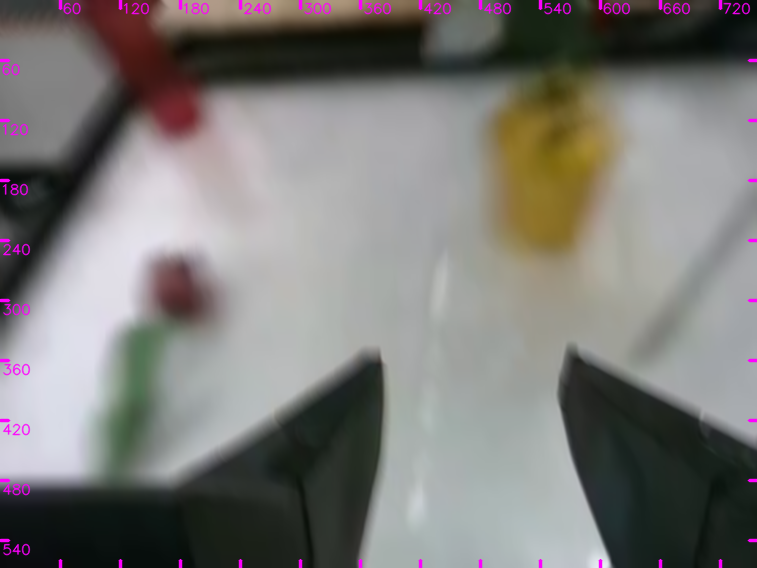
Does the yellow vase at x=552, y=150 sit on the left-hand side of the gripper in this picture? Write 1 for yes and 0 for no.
0

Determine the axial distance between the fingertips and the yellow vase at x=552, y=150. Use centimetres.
18.0 centimeters

